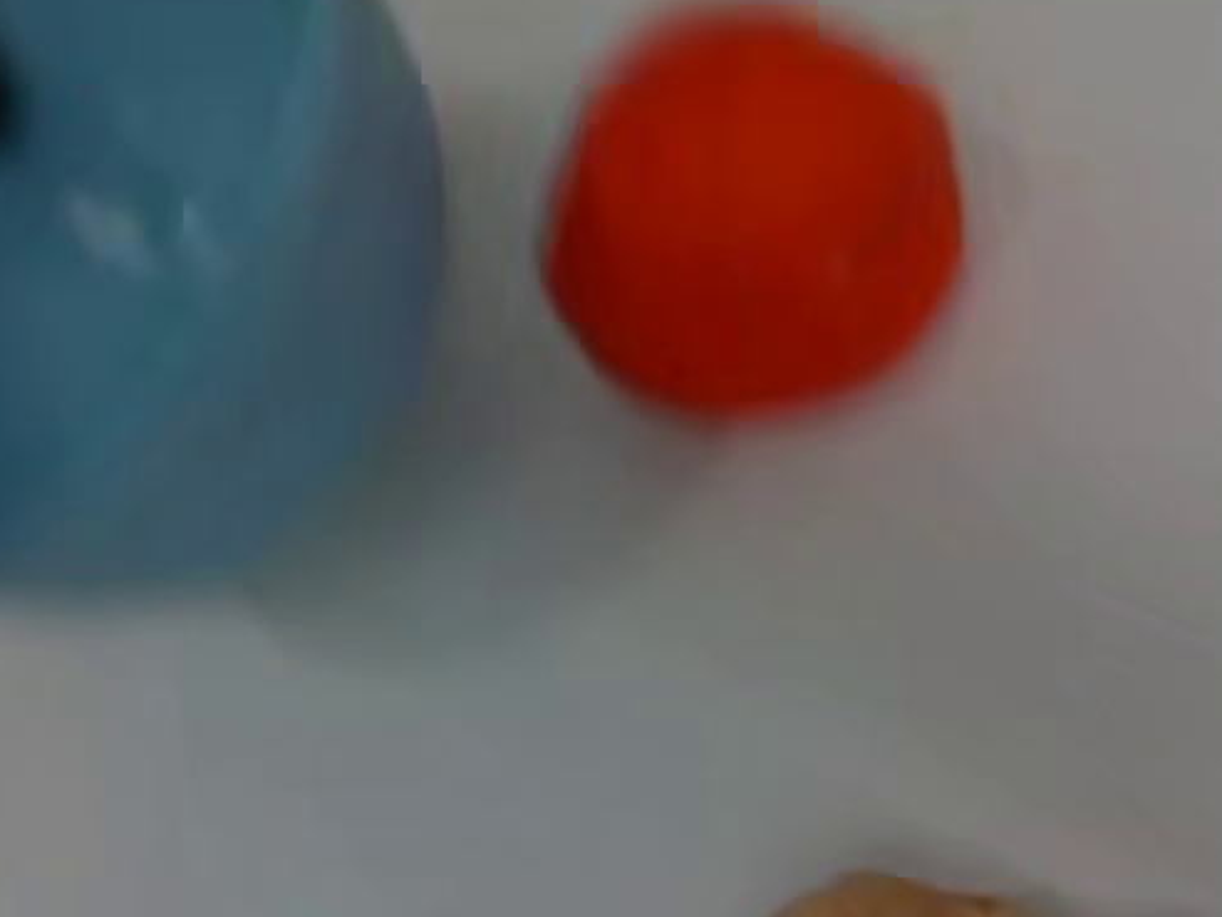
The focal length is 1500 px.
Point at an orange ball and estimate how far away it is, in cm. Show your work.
Pixel: (754, 246)
Opposite edges: (582, 128), (934, 316)
Apparent size = √((934 − 582)² + (316 − 128)²) = 399 px
Physical size ≈ 8.2 cm
Depth = focal length × physical size / apparent size = 1500 × 8.2 / 399 = 30.8 cm
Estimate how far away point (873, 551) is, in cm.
30.1
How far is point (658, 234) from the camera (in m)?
0.296
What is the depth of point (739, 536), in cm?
31.2
